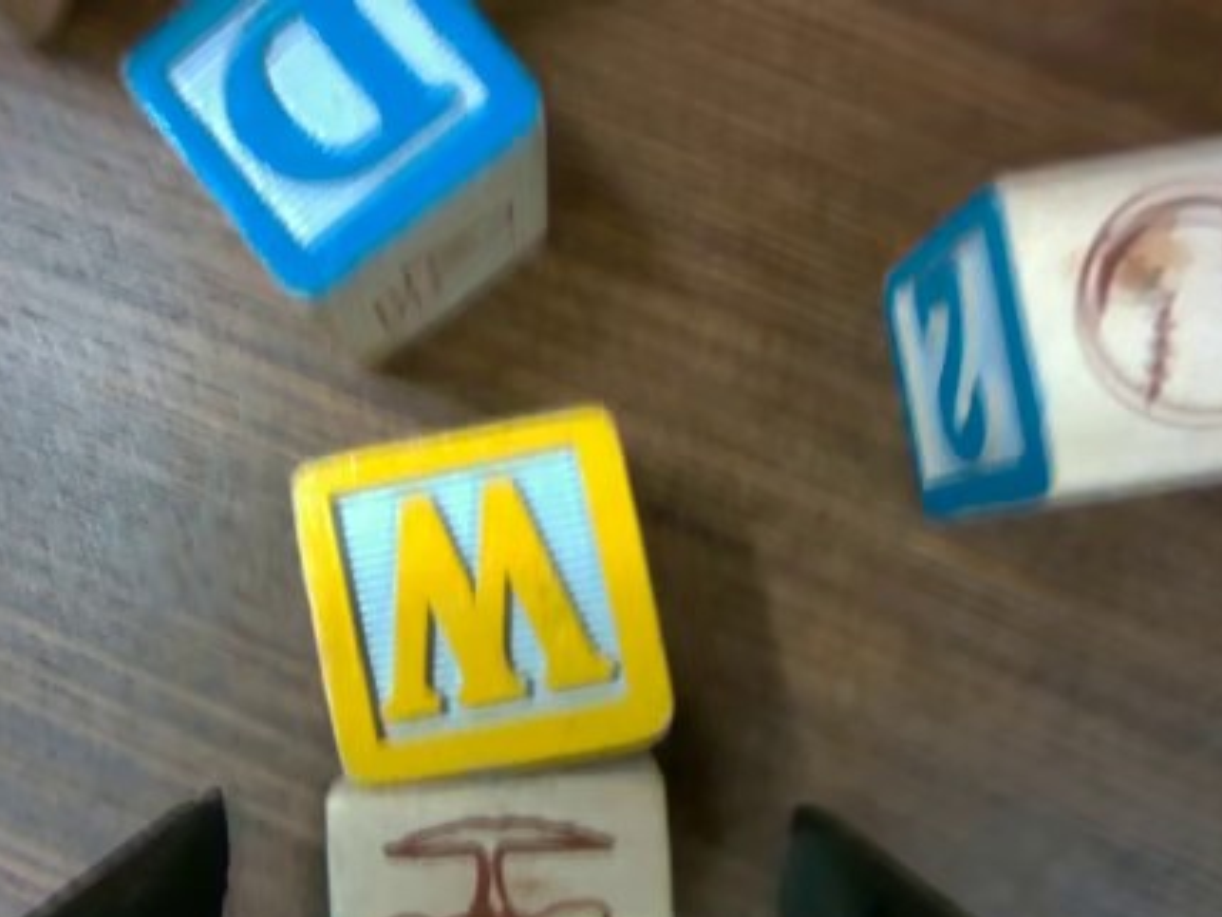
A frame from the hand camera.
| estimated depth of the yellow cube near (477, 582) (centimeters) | 8 |
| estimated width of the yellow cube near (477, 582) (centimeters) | 3 |
